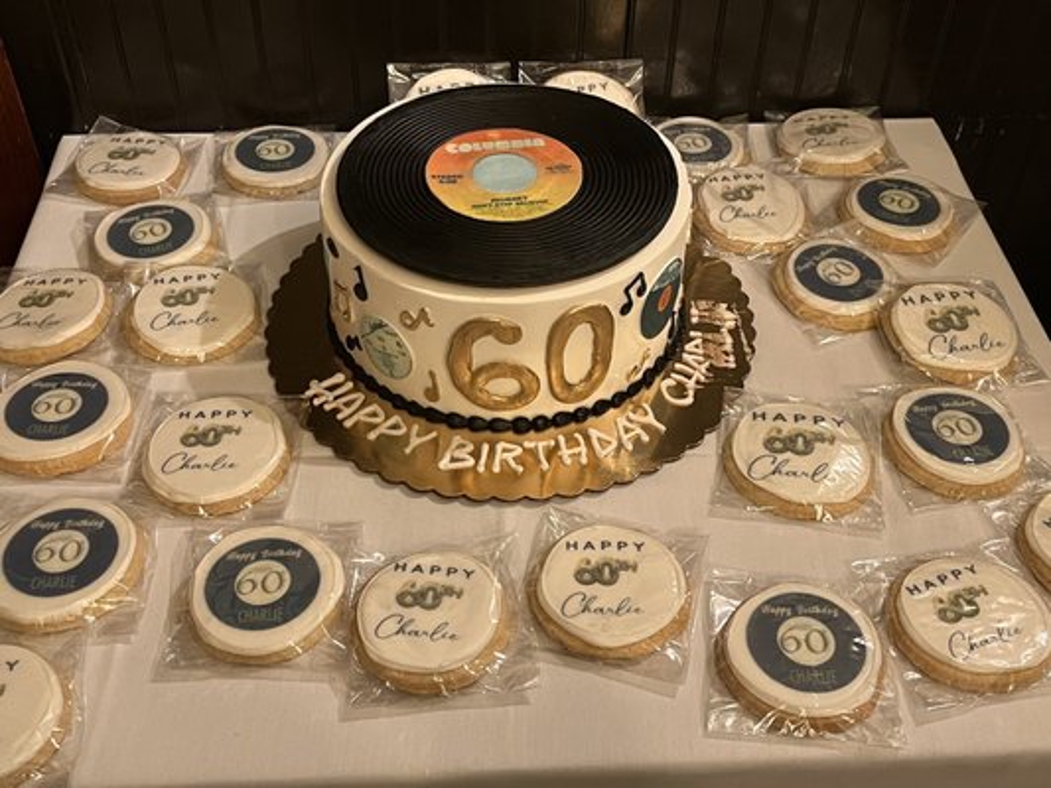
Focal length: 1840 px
The z-distance from the camera to the round cookie at <610, 593> is 88 centimeters.
At full length, the gold cake board at <511, 452> measures close to 24 centimeters.
The estimated width of the decorated sugar cookie at <801, 658> is 8 centimeters.
The span of the round cookie at <610, 593> from edge to edge is 8 centimeters.
For the white icing on cookie at <265, 590>, the width is 8 centimeters.
